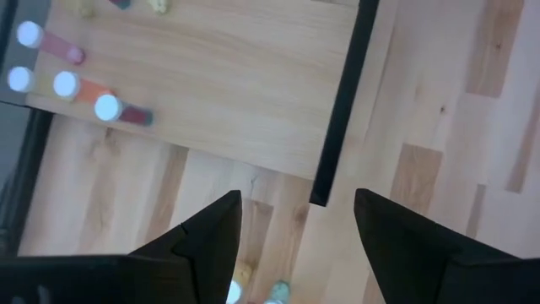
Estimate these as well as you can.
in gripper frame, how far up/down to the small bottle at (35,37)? up 0.074 m
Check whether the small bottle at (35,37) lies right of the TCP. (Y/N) N
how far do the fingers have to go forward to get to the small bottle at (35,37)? 0.217 m
